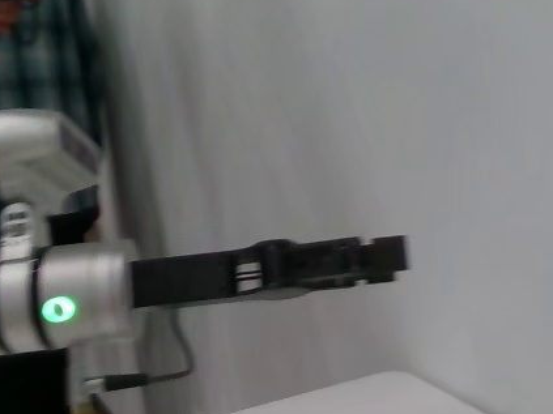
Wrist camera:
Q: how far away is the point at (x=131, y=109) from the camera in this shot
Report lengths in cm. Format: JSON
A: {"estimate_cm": 157.7}
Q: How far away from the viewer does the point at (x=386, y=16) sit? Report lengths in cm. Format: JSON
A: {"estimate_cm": 77.0}
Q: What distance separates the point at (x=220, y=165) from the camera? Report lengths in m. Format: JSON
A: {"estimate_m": 1.217}
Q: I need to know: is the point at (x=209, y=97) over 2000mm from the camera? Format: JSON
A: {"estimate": false}
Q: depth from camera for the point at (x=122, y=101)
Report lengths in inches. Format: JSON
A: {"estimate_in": 63.9}
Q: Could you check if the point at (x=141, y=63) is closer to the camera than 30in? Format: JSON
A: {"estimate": false}
